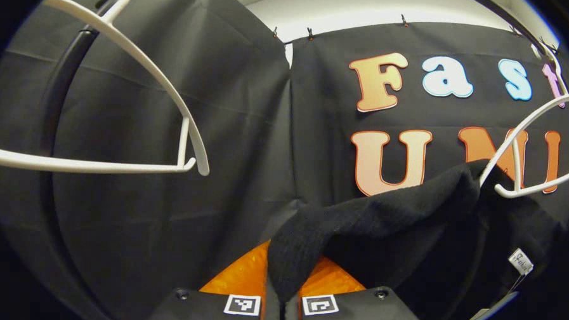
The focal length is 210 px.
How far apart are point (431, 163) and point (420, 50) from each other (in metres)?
0.57

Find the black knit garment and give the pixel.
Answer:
[385, 221]

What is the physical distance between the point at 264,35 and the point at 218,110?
587 mm

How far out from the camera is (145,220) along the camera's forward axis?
1.370 feet

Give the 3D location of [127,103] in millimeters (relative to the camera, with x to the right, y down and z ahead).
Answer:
(-374, -146, 359)

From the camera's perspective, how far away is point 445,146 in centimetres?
58.6

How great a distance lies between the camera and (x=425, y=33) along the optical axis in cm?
59.9

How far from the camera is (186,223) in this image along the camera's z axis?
0.53 m

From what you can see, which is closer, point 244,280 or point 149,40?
point 244,280

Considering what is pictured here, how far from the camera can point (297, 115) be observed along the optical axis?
987 mm

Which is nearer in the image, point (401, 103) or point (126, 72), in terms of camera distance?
point (126, 72)

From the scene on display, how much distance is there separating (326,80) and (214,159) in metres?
0.71

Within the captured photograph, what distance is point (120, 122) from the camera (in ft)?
1.15

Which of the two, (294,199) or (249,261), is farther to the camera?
(294,199)

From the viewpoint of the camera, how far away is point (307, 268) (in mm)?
103

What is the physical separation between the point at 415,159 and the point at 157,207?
0.87 metres

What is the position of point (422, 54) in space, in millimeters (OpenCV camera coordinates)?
(619, -513, 627)

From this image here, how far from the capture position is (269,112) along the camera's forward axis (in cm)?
87.9
